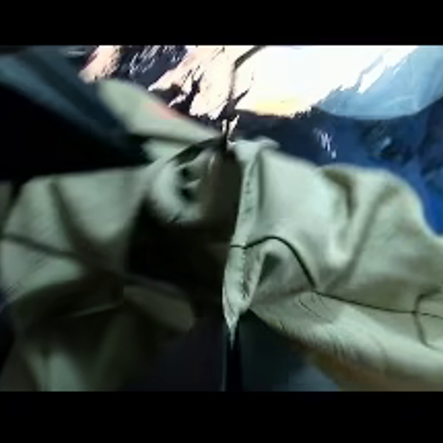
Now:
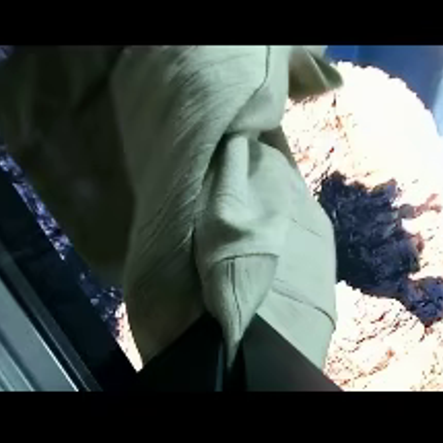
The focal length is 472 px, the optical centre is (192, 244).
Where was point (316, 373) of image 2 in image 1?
on the gripper
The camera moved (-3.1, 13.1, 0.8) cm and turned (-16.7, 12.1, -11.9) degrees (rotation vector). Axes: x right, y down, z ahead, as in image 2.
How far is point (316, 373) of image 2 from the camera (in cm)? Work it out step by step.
In image 1: it moves with the camera, so can't triangulate
Estimated depth ≈ 11.0 cm
